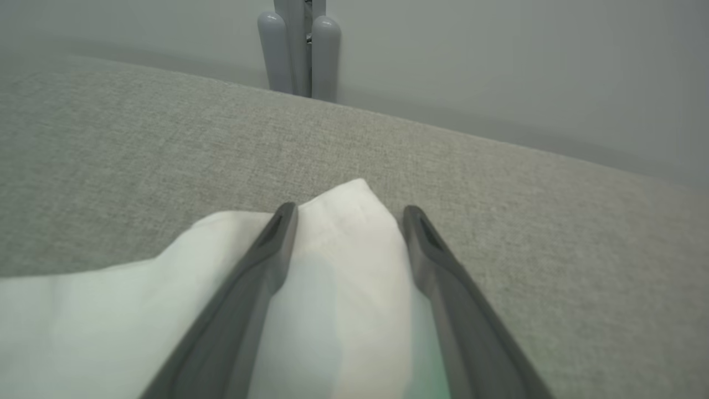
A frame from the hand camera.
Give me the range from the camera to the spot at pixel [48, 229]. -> around 9.3cm
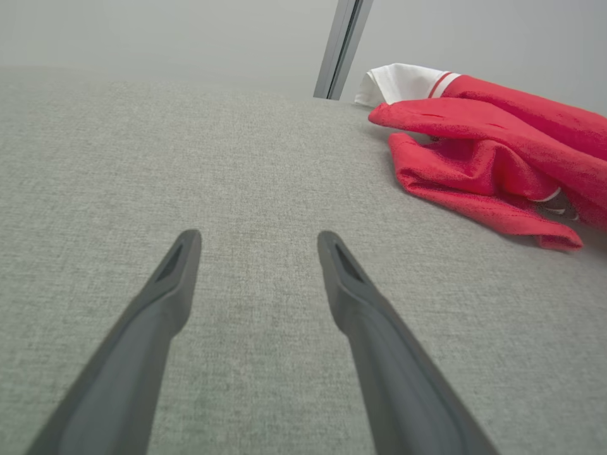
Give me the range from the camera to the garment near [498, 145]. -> around 22.4cm
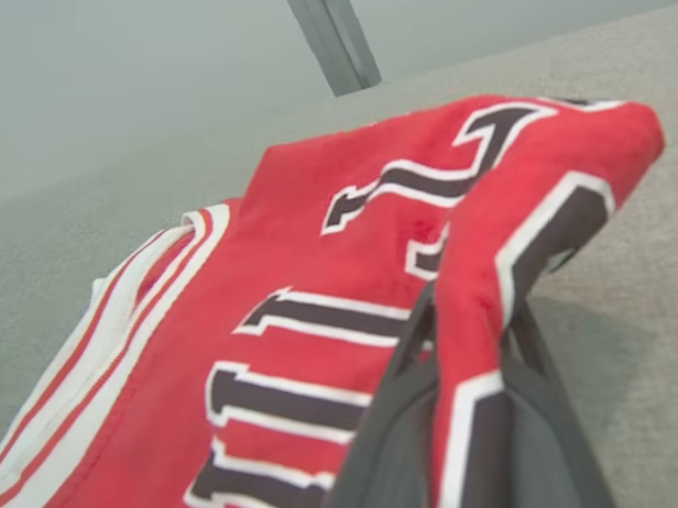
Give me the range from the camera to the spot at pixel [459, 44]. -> around 65.0cm
